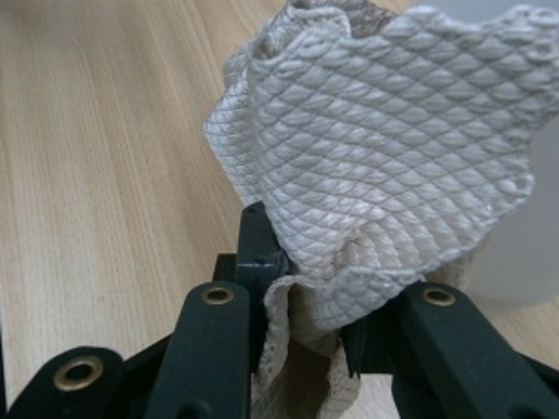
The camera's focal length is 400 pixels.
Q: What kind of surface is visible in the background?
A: It's a light surface with a wood grain.
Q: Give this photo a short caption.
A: Textured cloth in a gripper
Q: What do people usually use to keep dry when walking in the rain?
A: An umbrella or raincoat
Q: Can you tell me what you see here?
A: My dark gripper is holding a crumpled, pale cloth with a diamond-like pattern above a light wood-grain surface.
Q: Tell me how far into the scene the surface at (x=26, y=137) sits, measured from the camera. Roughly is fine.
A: ~7 in.
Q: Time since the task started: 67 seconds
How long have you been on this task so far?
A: I've been on this task for 67 seconds.
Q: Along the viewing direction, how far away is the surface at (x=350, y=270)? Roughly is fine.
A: ~3 in.
